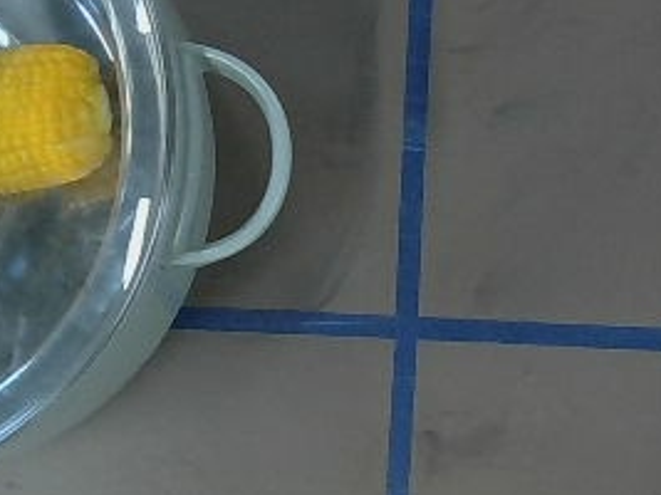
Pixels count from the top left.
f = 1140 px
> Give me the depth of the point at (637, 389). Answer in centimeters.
49.1
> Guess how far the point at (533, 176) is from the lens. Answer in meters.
0.495
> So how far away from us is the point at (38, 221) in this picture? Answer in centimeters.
42.8
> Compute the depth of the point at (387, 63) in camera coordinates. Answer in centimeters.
49.6
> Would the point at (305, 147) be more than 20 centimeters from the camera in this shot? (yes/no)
Yes.
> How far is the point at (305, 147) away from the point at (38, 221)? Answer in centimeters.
12.3
